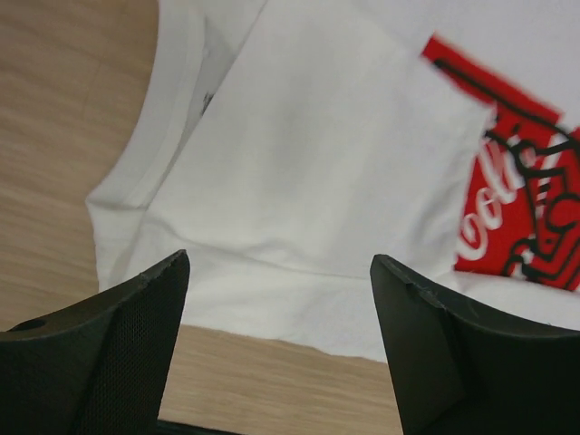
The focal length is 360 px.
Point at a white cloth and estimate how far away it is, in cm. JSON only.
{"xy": [327, 156], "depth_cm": 27.0}
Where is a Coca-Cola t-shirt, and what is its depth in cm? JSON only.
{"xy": [506, 52], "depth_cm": 26.8}
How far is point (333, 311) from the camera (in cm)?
30.6
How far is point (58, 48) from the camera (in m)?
0.225
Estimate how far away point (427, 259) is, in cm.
30.6
